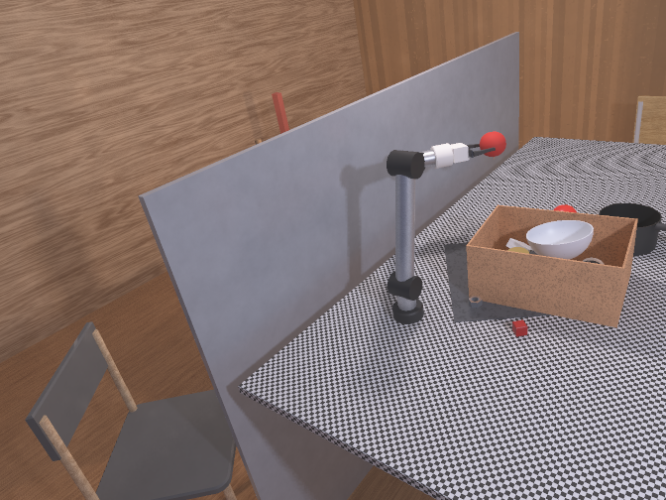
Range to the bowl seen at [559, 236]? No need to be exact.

4 feet.

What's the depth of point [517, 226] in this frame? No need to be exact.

Point [517, 226] sits about 5 feet away.

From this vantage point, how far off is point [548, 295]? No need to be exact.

Depth: 4 feet.

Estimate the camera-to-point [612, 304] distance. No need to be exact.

About 4 feet from the camera.

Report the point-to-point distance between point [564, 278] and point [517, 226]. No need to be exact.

~1 foot

